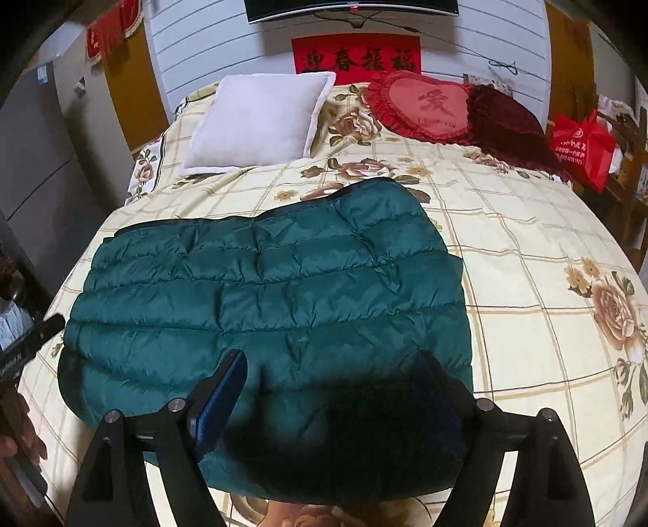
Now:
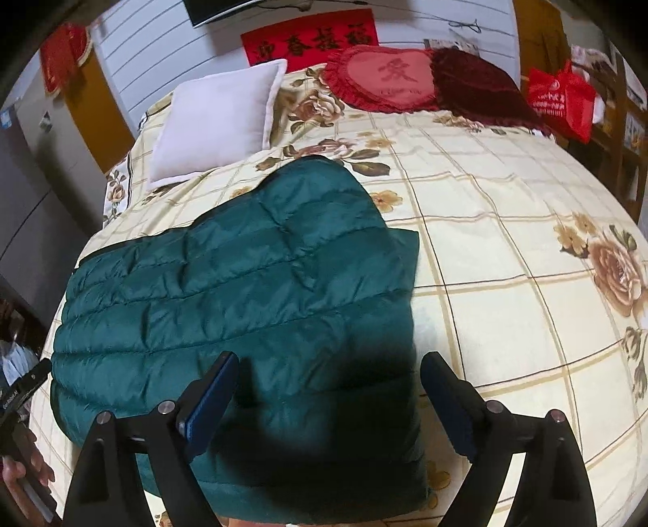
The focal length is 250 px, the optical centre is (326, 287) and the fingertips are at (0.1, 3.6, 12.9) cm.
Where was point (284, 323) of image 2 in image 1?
[374, 318]
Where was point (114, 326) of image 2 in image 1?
[178, 301]
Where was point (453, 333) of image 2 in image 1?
[483, 346]
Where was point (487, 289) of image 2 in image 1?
[509, 314]
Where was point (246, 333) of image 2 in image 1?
[337, 323]
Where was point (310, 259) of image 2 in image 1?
[392, 268]
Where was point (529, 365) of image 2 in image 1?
[538, 378]
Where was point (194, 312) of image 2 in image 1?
[279, 299]
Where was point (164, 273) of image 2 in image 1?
[239, 258]
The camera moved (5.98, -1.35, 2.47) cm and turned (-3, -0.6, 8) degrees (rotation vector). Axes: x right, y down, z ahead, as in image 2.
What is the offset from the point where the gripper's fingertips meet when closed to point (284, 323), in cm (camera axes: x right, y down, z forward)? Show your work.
Same point in image 1: (374, 318)
Lens distortion: small
Without the rotation = (374, 318) rotated by (3, 0.6, -8) degrees = (379, 298)
Disparity in x = 379 - 284 = 95 px
Pixels from centre = 379 - 326 = 53 px
Depth = (focal length * move right - pixels from centre * move ahead) / disparity = (250 * 5.98 - 53 * 2.47) / 95 = (1495 - 130.91) / 95 = 1364.09 / 95 = 14.4 cm
Right of the camera = (x - centre x) * depth / focal length = (284 - 326) * 14.4 / 250 = -2.4 cm
Down from the camera = (y - centre y) * depth / focal length = (323 - 287) * 14.4 / 250 = 2.1 cm
From the fingertips = (right, down, depth) - fingertips = (-2.4, 2.1, 14.4) - (0.1, 3.6, 12.9) = (-2.5, -1.5, 1.5) cm
Between the fingers? no
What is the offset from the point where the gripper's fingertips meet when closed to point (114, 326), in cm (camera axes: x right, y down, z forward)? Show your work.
Same point in image 1: (178, 301)
Lens distortion: too large to triangulate
Depth by eye ≈ 14.7 cm
Right of the camera ≈ -17.3 cm
Down from the camera ≈ 3.1 cm
From the fingertips = (right, down, depth) - fingertips = (-17.3, 3.1, 14.7) - (0.1, 3.6, 12.9) = (-17.4, -0.5, 1.8) cm
Between the fingers? no
